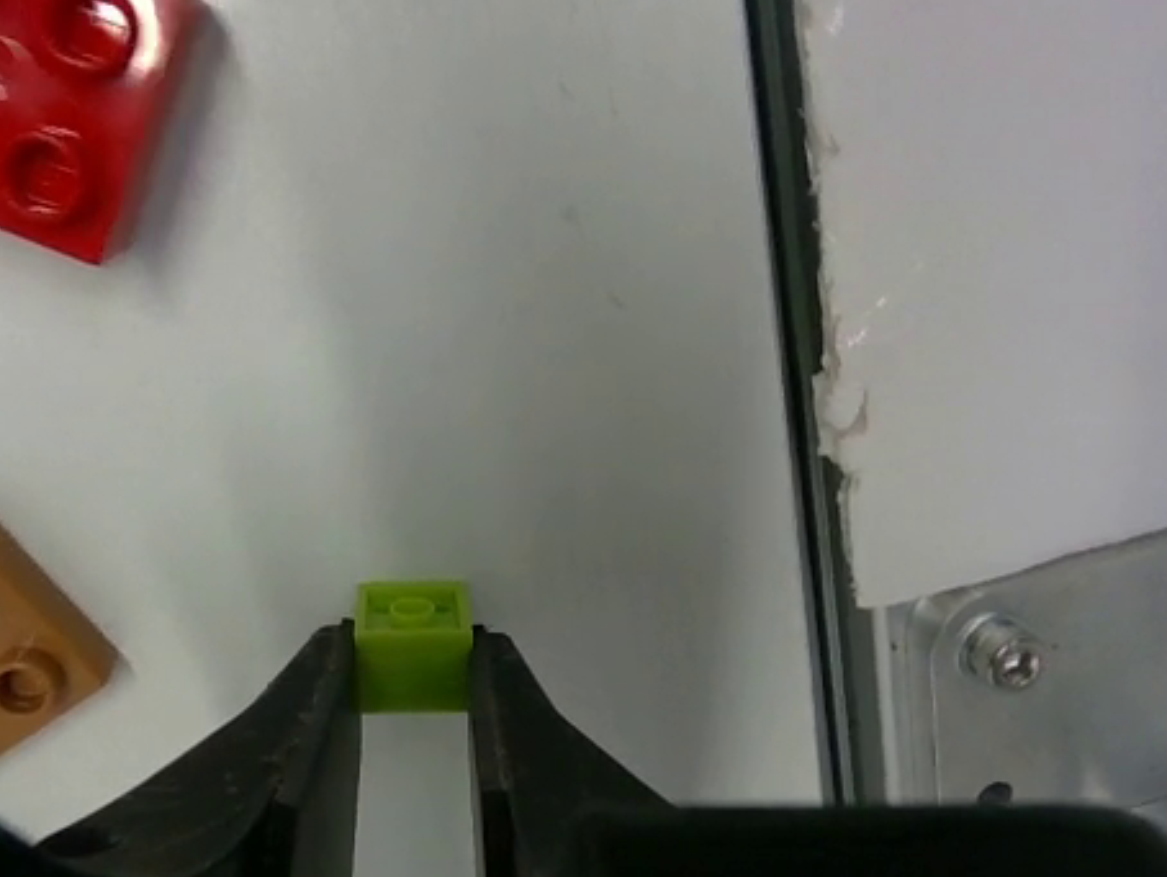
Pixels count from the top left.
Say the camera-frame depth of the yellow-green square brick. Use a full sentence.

Relative to the camera, the yellow-green square brick sits at a depth of 0.137 meters.

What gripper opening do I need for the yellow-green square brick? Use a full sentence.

The real width of the yellow-green square brick is roughly 0.016 meters.

